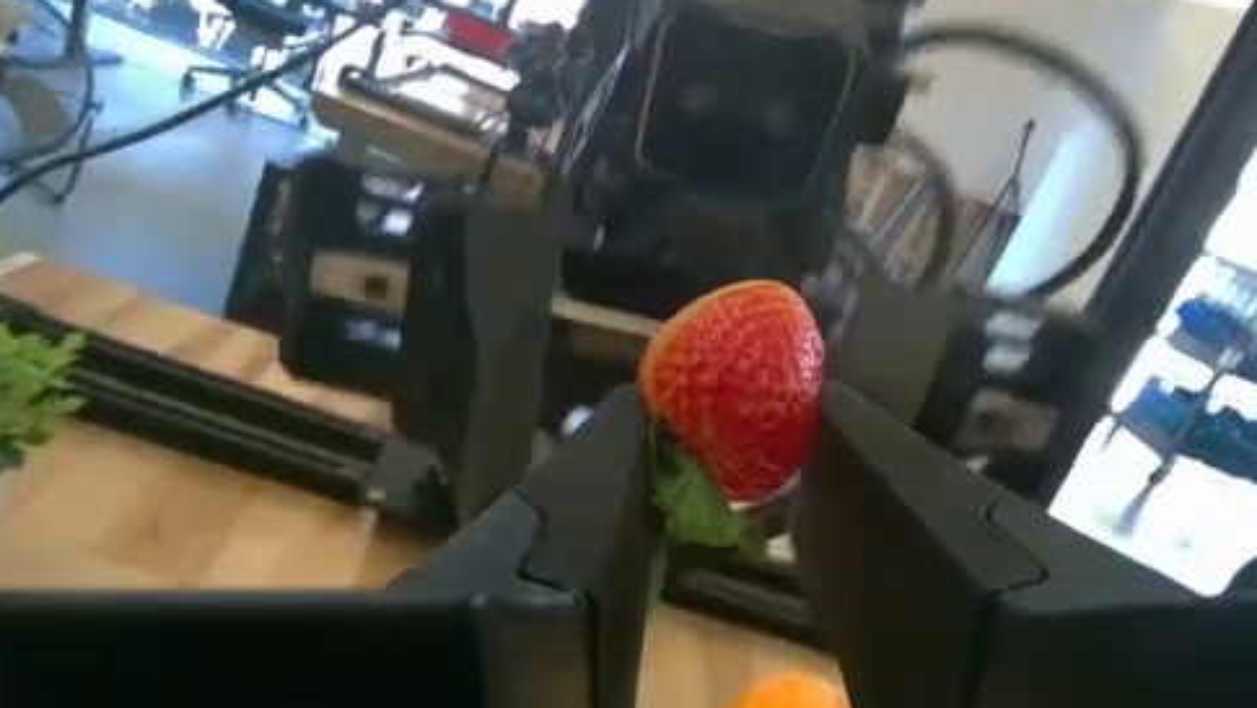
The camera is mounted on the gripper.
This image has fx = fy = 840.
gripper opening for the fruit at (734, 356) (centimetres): 2.1
